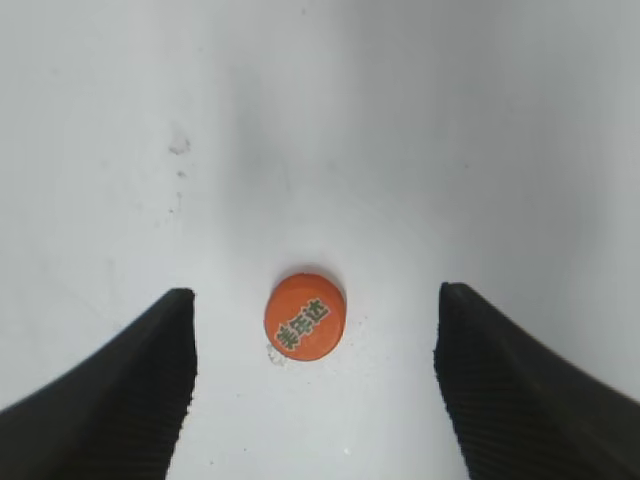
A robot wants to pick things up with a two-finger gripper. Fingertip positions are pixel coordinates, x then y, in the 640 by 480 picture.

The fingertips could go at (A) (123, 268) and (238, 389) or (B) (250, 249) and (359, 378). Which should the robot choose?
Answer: B

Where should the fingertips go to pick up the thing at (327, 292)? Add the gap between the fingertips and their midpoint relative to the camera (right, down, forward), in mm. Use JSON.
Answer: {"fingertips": [[239, 293], [373, 335]], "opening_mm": 51, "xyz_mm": [-6, 34, 178]}

